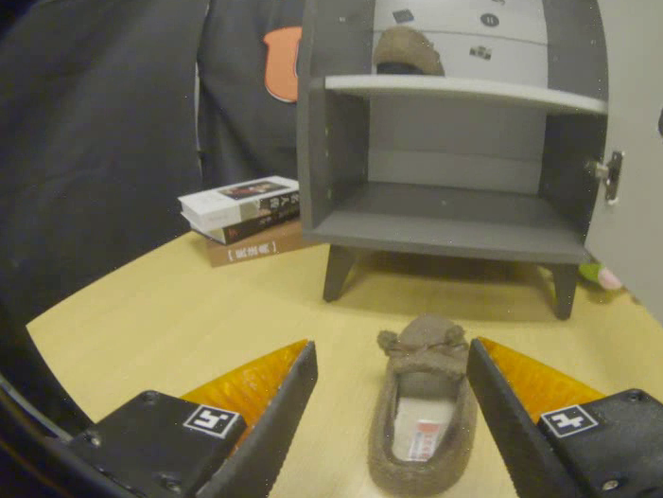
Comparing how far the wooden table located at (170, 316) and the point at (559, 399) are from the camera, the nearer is the point at (559, 399).
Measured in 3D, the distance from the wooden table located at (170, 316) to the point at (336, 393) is 28 centimeters.
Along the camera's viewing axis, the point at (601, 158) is 25 centimeters out.
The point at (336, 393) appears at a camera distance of 29 centimeters.
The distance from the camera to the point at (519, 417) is 7 centimeters.
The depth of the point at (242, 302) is 45 centimeters.
